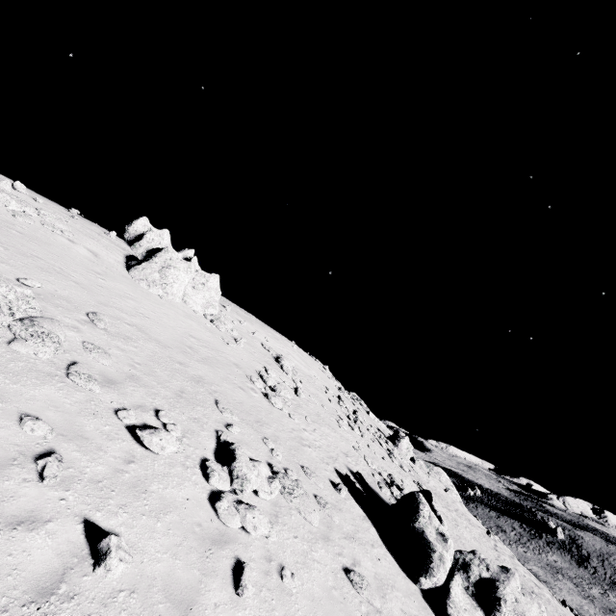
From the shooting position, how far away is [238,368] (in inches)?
701

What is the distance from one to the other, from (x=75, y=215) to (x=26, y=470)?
884 inches

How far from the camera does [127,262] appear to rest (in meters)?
20.2

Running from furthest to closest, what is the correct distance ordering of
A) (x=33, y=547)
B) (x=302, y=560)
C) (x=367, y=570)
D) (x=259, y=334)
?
(x=259, y=334) → (x=367, y=570) → (x=302, y=560) → (x=33, y=547)

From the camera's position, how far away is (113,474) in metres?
6.75

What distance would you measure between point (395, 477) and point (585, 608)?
222 feet

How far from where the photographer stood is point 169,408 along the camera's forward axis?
1023 centimetres

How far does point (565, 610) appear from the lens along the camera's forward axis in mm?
24438

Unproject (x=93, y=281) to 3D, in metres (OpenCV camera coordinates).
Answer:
(-10.09, -1.25, 14.52)

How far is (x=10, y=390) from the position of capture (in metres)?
6.84

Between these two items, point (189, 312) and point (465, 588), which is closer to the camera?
point (465, 588)

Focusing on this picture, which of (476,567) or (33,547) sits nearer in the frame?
(33,547)

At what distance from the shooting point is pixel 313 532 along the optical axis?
980 cm

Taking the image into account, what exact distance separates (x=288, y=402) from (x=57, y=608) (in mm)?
14507

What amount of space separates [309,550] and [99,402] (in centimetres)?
728

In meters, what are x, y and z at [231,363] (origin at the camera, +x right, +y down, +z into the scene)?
(-4.39, 3.18, 17.67)

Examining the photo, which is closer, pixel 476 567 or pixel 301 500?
pixel 301 500

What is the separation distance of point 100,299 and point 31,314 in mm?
4054

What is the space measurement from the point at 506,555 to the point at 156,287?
122 feet

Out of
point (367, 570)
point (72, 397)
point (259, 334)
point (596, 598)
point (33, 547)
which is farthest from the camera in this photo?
point (596, 598)

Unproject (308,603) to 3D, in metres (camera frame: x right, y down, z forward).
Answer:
(0.01, 7.07, 7.36)

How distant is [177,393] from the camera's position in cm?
1133

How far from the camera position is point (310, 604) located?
7371 mm
